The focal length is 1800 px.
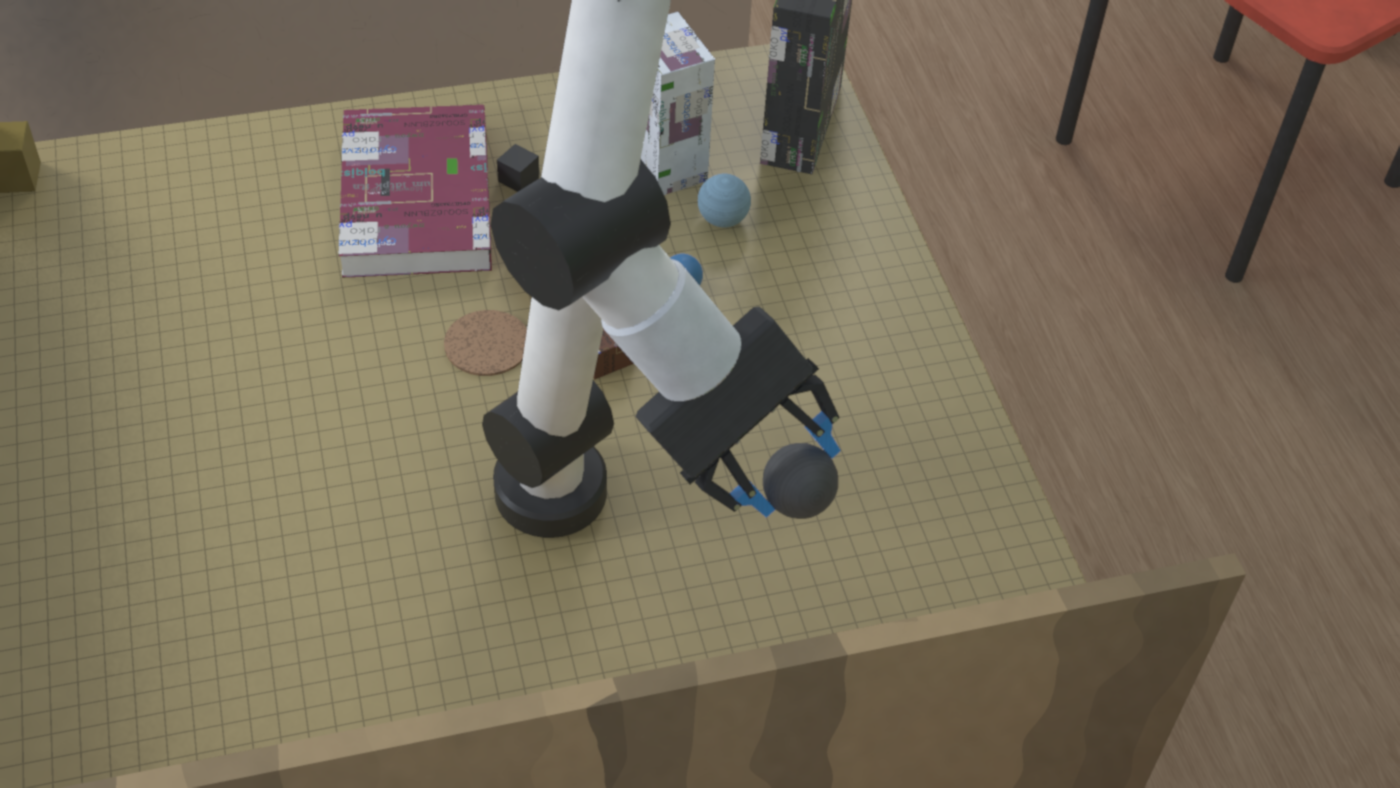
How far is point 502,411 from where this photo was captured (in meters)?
1.57

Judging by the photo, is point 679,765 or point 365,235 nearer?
point 679,765

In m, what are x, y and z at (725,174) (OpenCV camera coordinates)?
(0.027, -0.232, 1.900)

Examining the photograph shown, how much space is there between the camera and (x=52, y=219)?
1.89 m

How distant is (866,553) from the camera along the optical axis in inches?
65.23

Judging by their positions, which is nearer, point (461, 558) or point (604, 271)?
point (604, 271)

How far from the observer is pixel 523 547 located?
1.65m

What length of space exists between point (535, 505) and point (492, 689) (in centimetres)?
17.7

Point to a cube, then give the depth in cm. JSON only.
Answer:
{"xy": [518, 168], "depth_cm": 192.5}

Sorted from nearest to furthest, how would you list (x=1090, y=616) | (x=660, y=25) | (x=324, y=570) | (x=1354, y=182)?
(x=660, y=25), (x=1090, y=616), (x=324, y=570), (x=1354, y=182)

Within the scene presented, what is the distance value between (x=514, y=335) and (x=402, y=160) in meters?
0.26

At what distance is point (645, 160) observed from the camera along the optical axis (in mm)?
1946

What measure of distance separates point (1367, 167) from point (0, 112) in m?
2.10

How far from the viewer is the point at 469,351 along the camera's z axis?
1792mm

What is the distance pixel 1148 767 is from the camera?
1590 millimetres

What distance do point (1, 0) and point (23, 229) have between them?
476mm

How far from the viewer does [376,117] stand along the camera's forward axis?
1.97m

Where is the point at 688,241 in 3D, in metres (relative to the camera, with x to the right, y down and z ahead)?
(-0.012, -0.162, 1.909)
